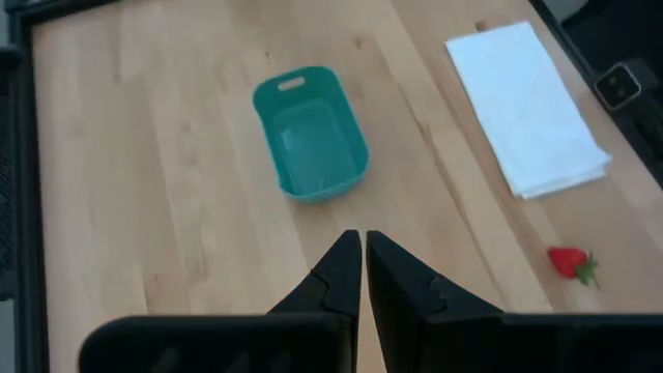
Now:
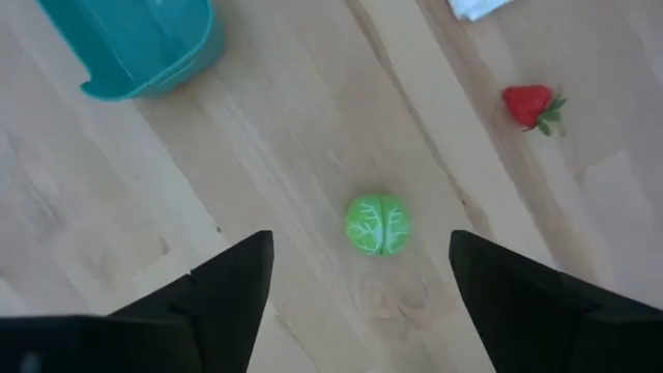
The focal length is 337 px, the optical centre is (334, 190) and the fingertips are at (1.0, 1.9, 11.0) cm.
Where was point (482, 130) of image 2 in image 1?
[532, 273]
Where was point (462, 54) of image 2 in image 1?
[517, 219]
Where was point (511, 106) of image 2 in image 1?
[554, 259]
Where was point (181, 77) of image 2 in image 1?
[330, 195]
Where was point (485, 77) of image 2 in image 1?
[534, 238]
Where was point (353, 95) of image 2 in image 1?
[437, 232]
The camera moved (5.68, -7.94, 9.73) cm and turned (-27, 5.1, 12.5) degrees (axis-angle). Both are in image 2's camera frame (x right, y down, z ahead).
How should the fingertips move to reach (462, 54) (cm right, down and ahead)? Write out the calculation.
In image 1: (517, 219)
Lens distortion: small
Corrected for the turn = (517, 219) rotated by (27, -5.1, -12.5) degrees = (480, 16)
Shift in y = 16 - 54 = -38 px
Pixels from centre = 16 - 190 = -174 px
Depth = (focal length * move down - pixels from centre * move ahead) / shift = (337 * (-7.94) - (-174) * 9.73) / (-38) = (-2675.78 - (-1693.02)) / (-38) = -982.76 / (-38) = 25.9 cm
Right of the camera = (x - centre x) * depth / focal length = (462 - 334) * 25.9 / 337 = 9.8 cm
Down from the camera = (y - centre y) * depth / focal length = (54 - 190) * 25.9 / 337 = -10.5 cm
Offset = (right, down, depth) - fingertips = (9.8, -10.5, 25.9) - (1.0, 1.9, 11.0) = (8.8, -12.4, 14.9) cm
Between the fingers? no
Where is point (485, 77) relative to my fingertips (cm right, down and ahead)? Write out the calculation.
In image 1: (534, 238)
Lens distortion: small
Corrected for the turn = (534, 238) rotated by (27, -5.1, -12.5) degrees = (496, 33)
Shift in y = 33 - 77 = -44 px
Pixels from centre = 33 - 190 = -157 px
Depth = (focal length * move down - pixels from centre * move ahead) / shift = (337 * (-7.94) - (-157) * 9.73) / (-44) = (-2675.78 - (-1527.61)) / (-44) = -1148.17 / (-44) = 26.1 cm
Right of the camera = (x - centre x) * depth / focal length = (485 - 334) * 26.1 / 337 = 11.7 cm
Down from the camera = (y - centre y) * depth / focal length = (77 - 190) * 26.1 / 337 = -8.8 cm
Offset = (right, down, depth) - fingertips = (11.7, -8.8, 26.1) - (1.0, 1.9, 11.0) = (10.7, -10.7, 15.1) cm
Between the fingers? no
